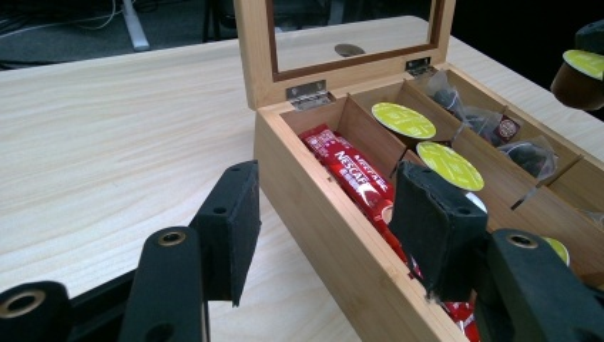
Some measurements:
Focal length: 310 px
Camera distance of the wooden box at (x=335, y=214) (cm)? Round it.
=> 18 cm
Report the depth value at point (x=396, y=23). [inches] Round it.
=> 12 in
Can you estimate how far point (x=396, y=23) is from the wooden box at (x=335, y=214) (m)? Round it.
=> 0.21 m
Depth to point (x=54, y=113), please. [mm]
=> 293 mm
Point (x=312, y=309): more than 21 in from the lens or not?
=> no
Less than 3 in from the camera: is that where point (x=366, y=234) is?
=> no
